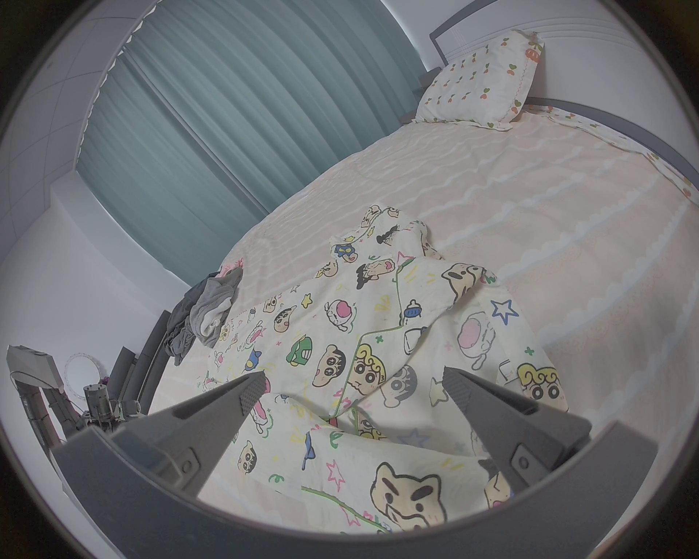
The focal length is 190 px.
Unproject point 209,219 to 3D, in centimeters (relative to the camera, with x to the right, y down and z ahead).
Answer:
(-134.5, -58.5, 151.2)

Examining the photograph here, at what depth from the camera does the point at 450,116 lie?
20.58 inches

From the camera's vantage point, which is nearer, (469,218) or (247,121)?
(469,218)

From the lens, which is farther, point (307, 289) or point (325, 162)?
point (325, 162)

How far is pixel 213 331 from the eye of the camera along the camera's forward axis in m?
0.465

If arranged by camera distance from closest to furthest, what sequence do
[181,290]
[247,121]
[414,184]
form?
[414,184] → [247,121] → [181,290]

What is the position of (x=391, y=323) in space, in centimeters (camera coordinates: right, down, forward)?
(4.6, 4.7, 20.0)

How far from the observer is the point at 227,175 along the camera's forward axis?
1274 millimetres

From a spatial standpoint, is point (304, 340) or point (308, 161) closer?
point (304, 340)

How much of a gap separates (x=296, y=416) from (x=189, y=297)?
0.833 m

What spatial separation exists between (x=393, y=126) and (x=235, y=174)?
130.7 centimetres

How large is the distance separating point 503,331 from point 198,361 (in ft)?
2.291

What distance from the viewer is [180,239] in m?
1.593

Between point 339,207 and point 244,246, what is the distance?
82.3cm

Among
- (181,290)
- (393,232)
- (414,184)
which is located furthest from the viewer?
(181,290)

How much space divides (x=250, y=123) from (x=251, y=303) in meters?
1.442

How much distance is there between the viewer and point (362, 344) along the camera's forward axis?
18.3 centimetres

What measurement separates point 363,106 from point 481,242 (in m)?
1.473

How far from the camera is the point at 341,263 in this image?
299 millimetres

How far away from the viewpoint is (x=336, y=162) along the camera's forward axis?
1.329 meters

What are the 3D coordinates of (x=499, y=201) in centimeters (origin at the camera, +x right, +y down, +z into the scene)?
(20.9, -10.9, 20.7)

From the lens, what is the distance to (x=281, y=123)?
3.554 ft

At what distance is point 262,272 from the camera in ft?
1.775
